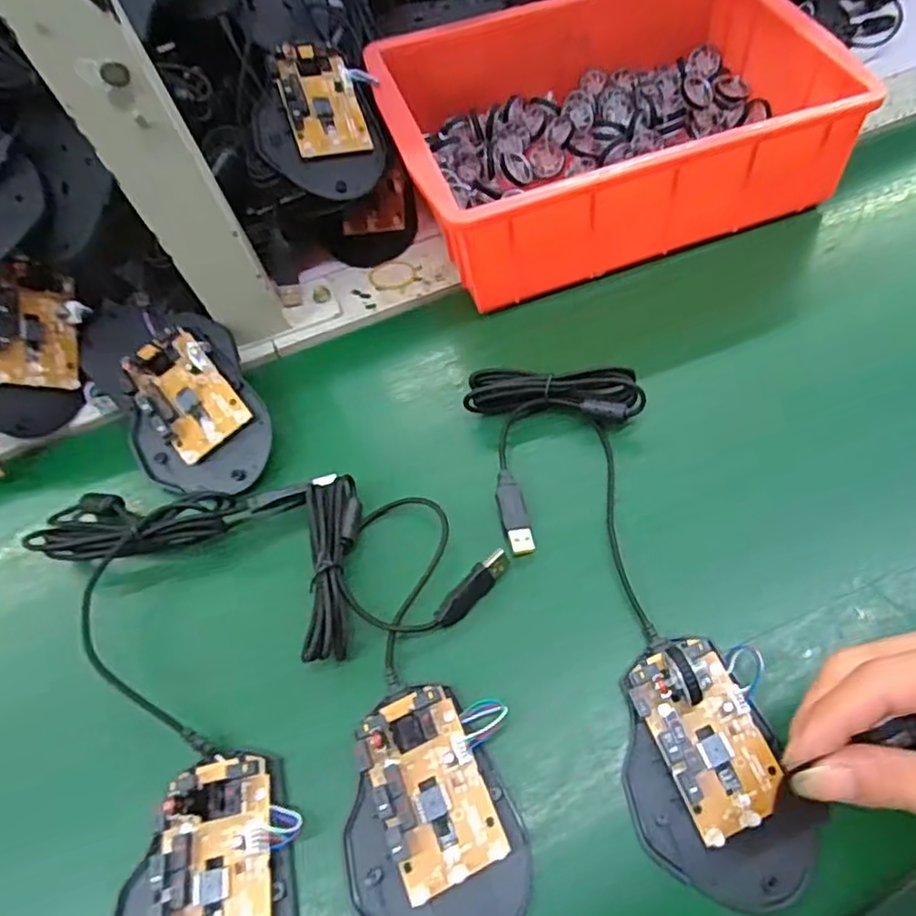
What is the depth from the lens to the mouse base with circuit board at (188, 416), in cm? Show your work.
Edge pixels: (196, 316), (196, 495)
True size parallel to the image plane ≈ 10.4 cm
Size in the image = 495 − 316 = 179 px
Focal length ≈ 650 px
Distance = focal length × true size ÷ size in the image = 650 × 10.4 ÷ 179 = 37.8 cm
